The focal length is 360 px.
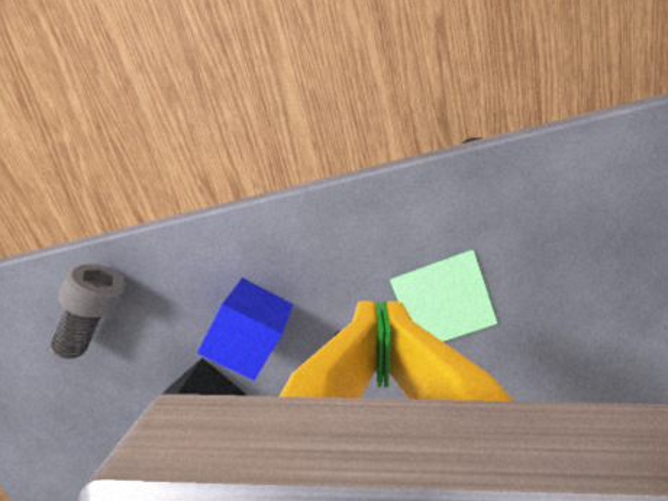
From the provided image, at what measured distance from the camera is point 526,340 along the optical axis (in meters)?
0.236

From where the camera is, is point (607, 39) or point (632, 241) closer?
point (632, 241)

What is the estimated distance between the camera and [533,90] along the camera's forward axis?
3.078 ft

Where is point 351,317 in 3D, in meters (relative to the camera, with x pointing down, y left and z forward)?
(0.044, -0.012, 0.239)

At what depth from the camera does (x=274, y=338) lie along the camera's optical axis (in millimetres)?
204

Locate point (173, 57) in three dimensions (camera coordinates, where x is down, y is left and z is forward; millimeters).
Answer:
(-513, 426, 976)

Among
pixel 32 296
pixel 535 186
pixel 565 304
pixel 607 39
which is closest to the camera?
pixel 535 186

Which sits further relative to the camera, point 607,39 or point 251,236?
point 607,39

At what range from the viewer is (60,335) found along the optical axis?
230mm

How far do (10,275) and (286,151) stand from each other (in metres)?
0.848

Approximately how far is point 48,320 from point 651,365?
40.8 cm

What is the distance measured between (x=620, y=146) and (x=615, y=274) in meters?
0.077

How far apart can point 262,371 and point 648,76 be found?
47.42 inches

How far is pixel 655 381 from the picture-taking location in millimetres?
239

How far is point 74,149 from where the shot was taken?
3.532ft

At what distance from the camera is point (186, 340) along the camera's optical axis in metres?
0.253

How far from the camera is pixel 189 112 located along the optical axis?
3.344ft

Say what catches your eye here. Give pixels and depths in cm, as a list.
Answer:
- bolt [84, 306]: 21.4 cm
- cube [245, 329]: 20.4 cm
- tile [447, 297]: 22.6 cm
